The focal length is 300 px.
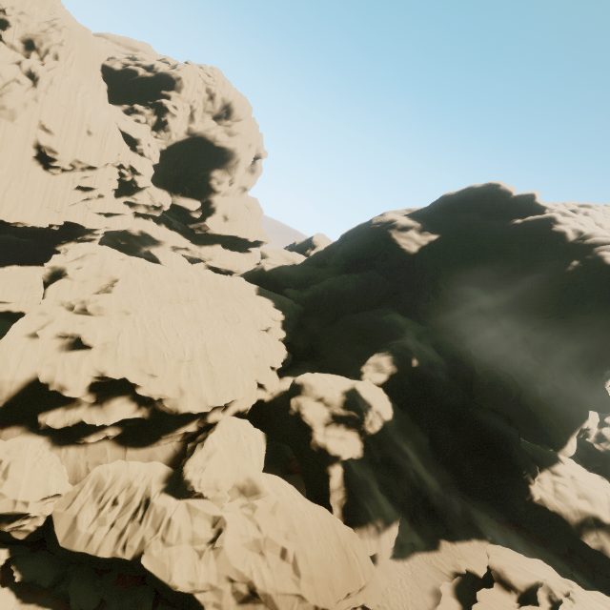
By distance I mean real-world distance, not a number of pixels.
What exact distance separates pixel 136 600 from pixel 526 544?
34.9m

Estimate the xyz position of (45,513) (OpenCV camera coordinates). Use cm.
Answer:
(-1650, 1323, 1938)

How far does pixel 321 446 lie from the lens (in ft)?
80.8

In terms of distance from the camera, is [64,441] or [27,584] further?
[64,441]

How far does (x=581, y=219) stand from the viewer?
135 ft

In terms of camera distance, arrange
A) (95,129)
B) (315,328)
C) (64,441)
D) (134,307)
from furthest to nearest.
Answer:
(95,129) → (315,328) → (134,307) → (64,441)

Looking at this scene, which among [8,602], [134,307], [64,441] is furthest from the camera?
[134,307]

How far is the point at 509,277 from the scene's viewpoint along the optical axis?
40344mm

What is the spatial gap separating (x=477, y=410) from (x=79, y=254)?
163 ft

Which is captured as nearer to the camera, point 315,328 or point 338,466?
point 338,466

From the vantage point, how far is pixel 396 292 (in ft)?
146

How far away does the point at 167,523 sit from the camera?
63.0ft

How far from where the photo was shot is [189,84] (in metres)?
62.2

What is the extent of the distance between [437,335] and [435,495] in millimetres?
17801

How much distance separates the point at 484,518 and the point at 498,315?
71.8 feet

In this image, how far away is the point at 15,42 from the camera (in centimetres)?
4772

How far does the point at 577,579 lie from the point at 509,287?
96.9 ft

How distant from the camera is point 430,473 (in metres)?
27.3

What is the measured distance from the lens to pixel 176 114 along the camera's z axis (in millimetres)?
62750

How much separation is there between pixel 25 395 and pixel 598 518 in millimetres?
51126

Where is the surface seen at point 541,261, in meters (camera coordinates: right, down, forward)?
(30.94, -5.67, 39.84)

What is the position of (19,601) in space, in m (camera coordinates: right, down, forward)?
(-16.31, 16.96, 17.42)

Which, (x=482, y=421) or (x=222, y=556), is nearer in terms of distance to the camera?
(x=222, y=556)
